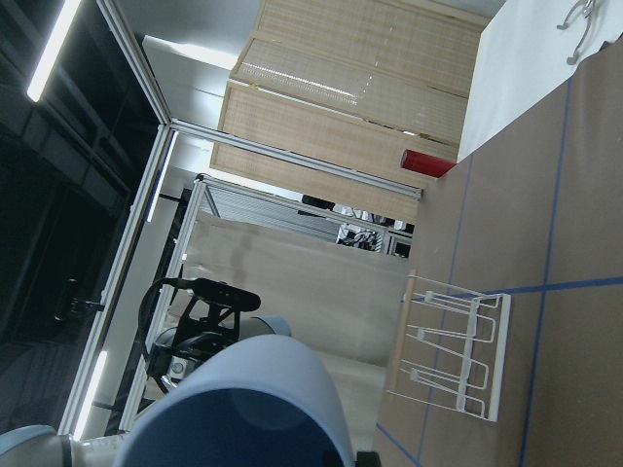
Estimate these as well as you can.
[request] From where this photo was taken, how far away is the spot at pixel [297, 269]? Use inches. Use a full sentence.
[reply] In camera coordinates, the spot at pixel [297, 269] has a depth of 81.3 inches.
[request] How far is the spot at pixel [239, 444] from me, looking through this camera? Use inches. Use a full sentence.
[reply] The camera sees the spot at pixel [239, 444] at a depth of 8.3 inches.
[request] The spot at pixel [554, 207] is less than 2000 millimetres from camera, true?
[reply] yes
